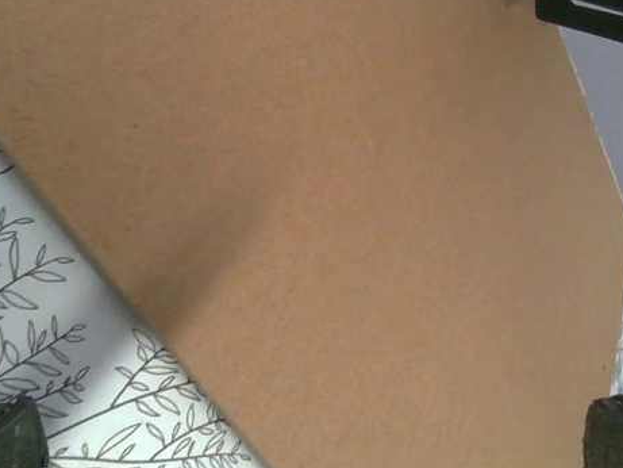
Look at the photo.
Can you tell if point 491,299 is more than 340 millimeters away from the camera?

No

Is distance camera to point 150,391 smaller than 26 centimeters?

Yes

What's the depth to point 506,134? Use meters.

0.264 meters

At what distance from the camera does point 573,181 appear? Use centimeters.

32.8 centimeters

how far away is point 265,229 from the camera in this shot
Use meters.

0.145 meters

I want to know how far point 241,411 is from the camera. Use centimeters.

13.3 centimeters

